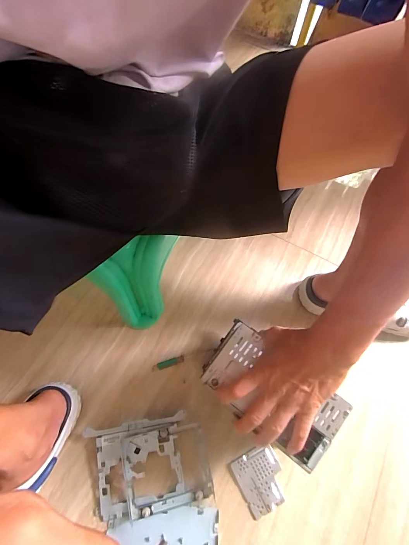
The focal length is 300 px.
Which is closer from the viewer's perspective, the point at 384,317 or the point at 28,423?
the point at 384,317

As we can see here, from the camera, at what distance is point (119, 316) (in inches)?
24.25

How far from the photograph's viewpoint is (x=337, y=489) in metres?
0.504

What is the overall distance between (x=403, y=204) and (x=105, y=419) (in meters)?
0.549

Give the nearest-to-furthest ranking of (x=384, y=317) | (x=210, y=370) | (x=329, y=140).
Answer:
(x=384, y=317), (x=329, y=140), (x=210, y=370)

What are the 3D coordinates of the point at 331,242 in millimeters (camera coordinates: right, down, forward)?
(303, -73, 713)

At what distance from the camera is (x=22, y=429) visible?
405 mm

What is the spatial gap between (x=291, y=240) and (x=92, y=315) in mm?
479

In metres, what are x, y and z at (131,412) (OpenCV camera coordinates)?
(-0.131, 0.253, 0.540)

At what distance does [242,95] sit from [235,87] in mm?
12

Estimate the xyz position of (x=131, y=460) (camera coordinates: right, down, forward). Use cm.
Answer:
(-12.1, 31.0, 49.1)

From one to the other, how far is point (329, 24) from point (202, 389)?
954mm

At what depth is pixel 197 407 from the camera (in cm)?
54.9

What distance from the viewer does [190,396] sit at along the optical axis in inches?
21.90

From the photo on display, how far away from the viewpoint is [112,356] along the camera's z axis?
0.582 meters

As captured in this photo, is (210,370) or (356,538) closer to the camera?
(210,370)

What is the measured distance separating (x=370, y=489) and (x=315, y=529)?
11.5 cm

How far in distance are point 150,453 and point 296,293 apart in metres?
0.420

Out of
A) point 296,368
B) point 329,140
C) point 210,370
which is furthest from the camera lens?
point 210,370

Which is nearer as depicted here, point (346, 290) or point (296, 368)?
point (346, 290)

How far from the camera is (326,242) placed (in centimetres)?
71.4

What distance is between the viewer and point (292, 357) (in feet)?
1.137

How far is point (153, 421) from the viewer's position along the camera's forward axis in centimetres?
51.4
